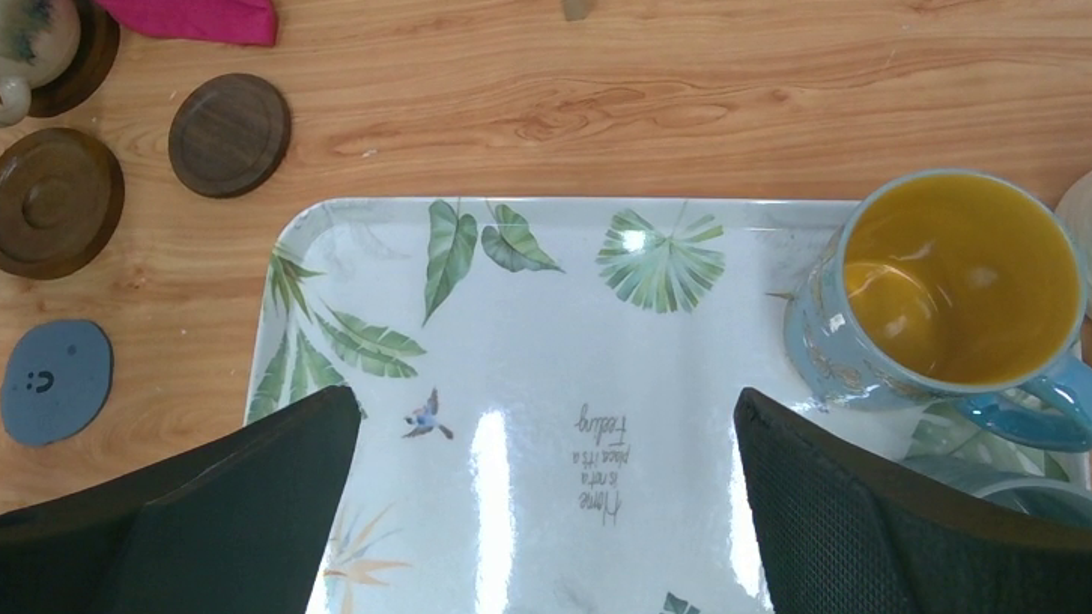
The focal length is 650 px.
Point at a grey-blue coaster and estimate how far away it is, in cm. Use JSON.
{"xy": [57, 375], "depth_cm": 43.0}
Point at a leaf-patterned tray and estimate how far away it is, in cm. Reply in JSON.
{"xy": [545, 330], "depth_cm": 37.3}
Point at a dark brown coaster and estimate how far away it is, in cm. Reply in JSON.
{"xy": [230, 125], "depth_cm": 43.7}
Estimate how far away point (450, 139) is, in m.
0.414
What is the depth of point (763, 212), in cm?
36.1
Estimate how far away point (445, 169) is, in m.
0.411
